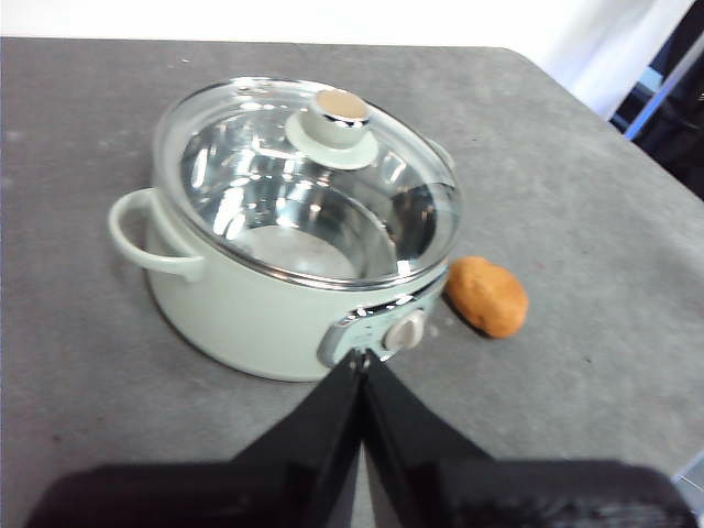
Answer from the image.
fingertip plane to the orange-brown rounded potato at pixel column 482, row 288: 0.339 m
the pot at pixel column 301, row 211 forward distance from tips along the gripper's pointing direction: 0.374 m
distance camera to the lid at pixel column 245, row 149: 0.437 m
the pot at pixel column 301, row 211 lateral offset from the gripper axis: left: 0.058 m
gripper lateral delta to the orange-brown rounded potato at pixel column 482, row 288: right: 0.121 m
the lid at pixel column 245, row 149 side relative to gripper (left/right): left
